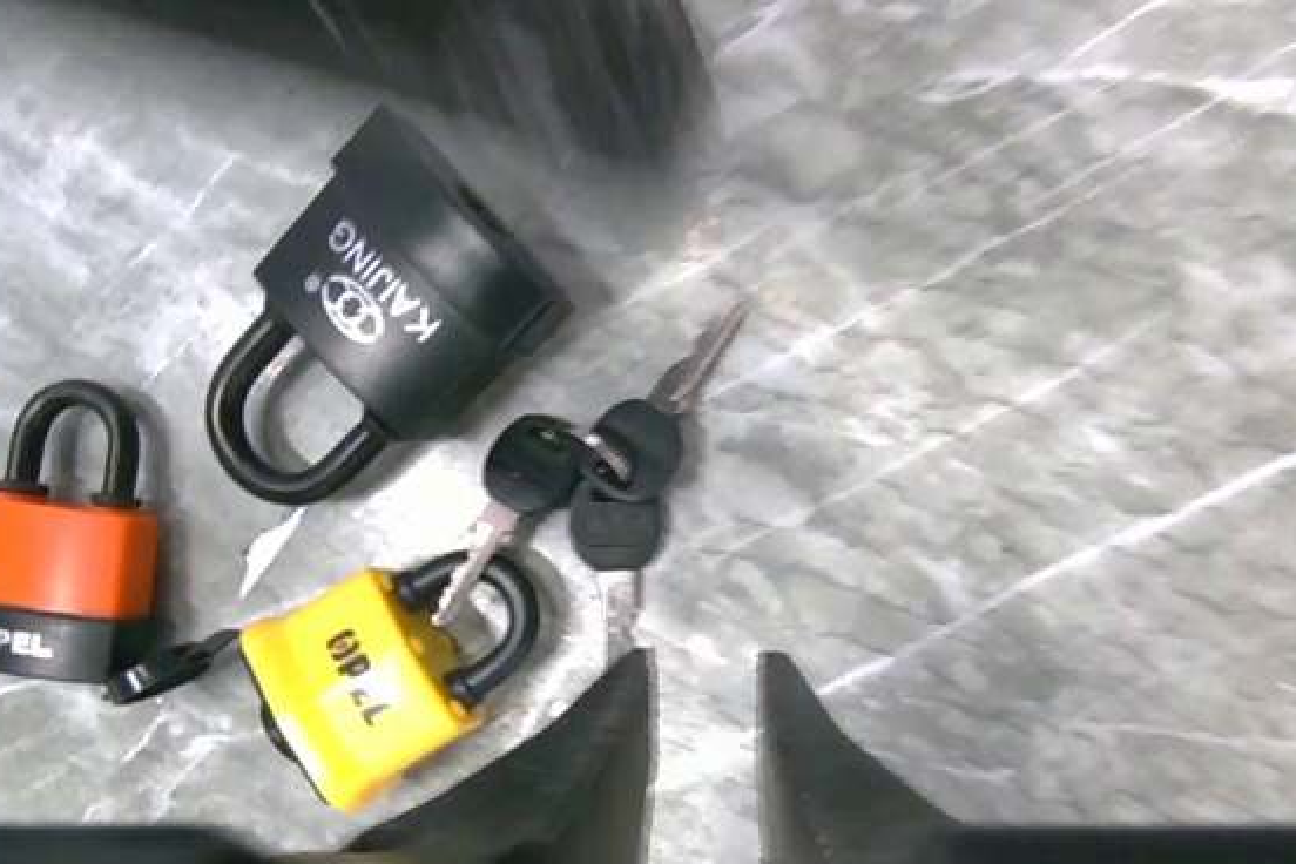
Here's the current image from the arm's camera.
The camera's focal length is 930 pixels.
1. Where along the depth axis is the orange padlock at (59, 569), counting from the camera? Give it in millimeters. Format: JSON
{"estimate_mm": 217}
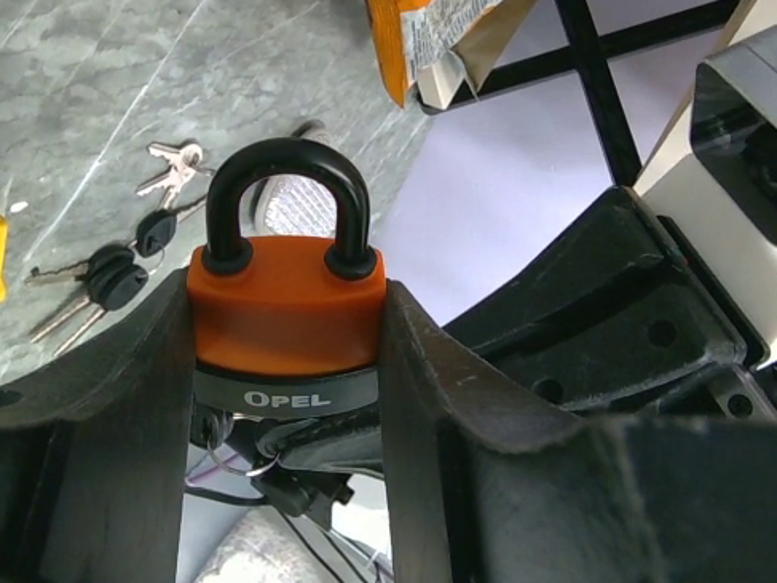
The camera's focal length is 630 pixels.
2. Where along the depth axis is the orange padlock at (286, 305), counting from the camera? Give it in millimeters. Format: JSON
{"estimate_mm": 127}
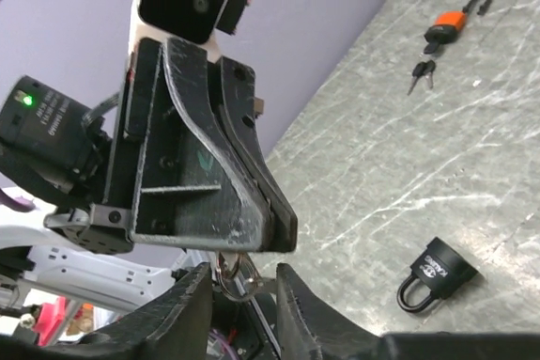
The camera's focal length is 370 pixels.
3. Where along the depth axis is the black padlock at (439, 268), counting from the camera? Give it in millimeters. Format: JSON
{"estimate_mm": 400}
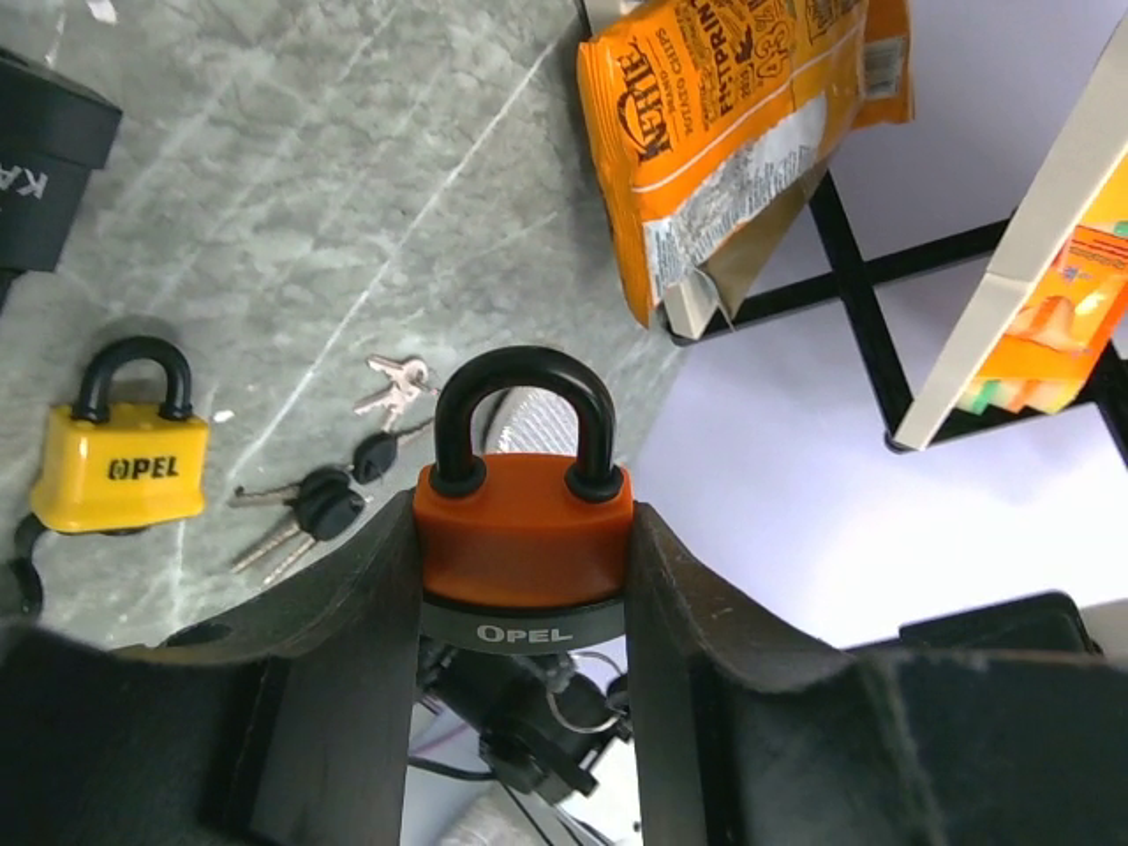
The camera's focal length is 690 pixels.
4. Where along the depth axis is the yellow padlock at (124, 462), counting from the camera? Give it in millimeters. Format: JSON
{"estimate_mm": 221}
